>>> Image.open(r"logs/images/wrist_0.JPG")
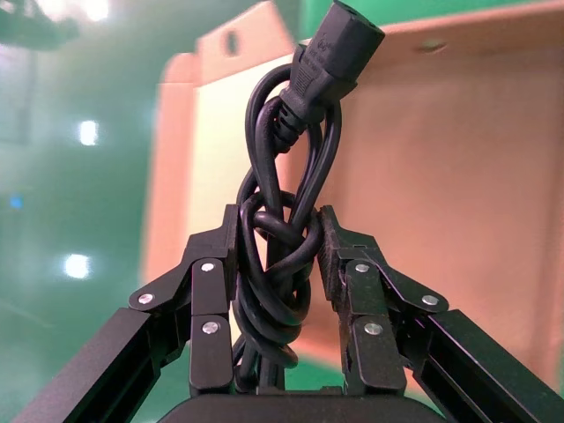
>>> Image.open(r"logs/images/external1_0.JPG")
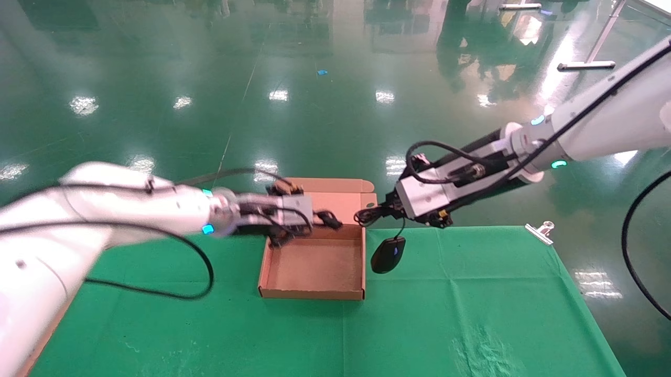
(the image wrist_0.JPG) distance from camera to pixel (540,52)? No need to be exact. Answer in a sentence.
The depth is 11 inches.

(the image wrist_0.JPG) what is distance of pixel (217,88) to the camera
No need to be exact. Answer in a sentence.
It's roughly 16 inches from the lens.

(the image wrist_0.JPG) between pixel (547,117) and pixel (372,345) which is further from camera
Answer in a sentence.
It's pixel (547,117).

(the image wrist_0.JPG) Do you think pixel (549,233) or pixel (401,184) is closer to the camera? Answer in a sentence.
I'd say pixel (549,233).

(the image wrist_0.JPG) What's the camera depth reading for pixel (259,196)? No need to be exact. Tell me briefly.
Depth: 6 inches.

